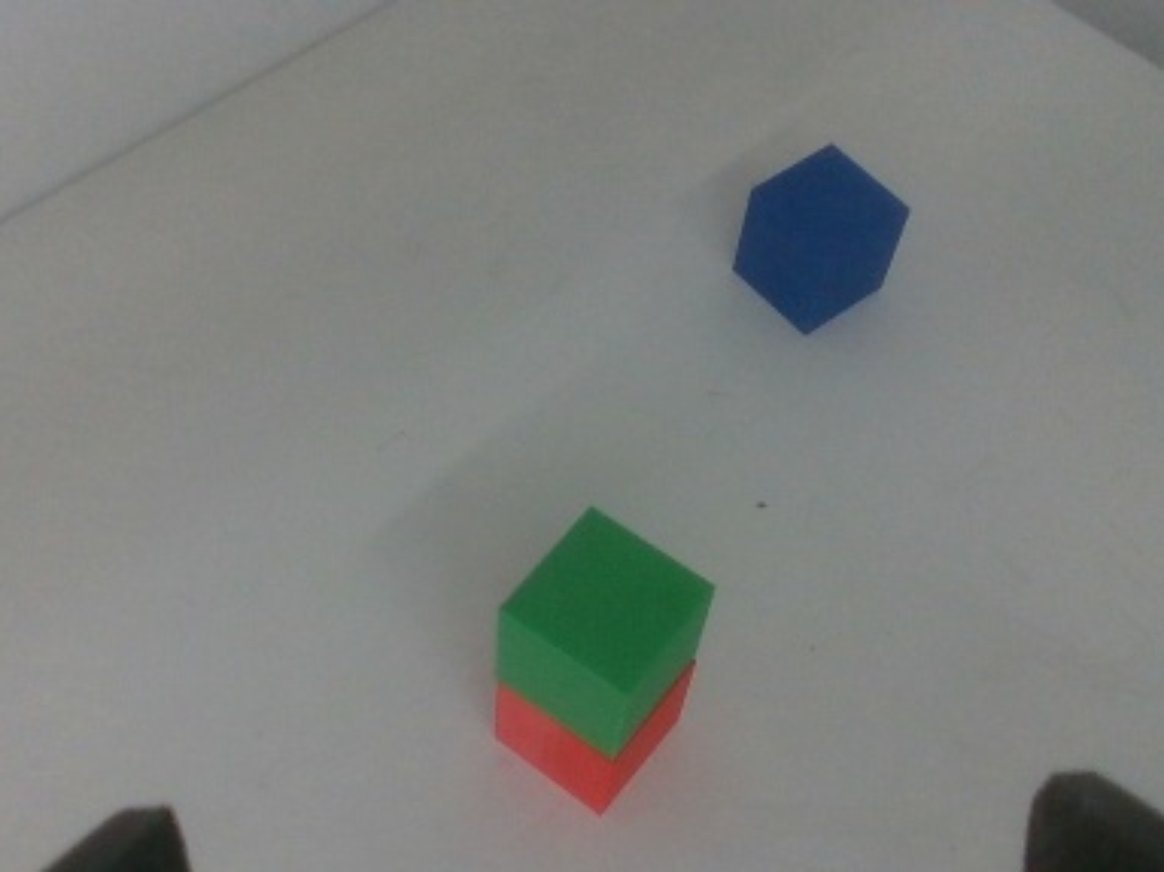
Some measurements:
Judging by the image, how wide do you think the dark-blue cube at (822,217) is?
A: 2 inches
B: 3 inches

B

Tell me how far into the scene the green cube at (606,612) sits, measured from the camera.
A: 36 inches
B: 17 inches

B

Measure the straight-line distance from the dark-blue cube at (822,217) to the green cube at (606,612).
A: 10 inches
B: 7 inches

A

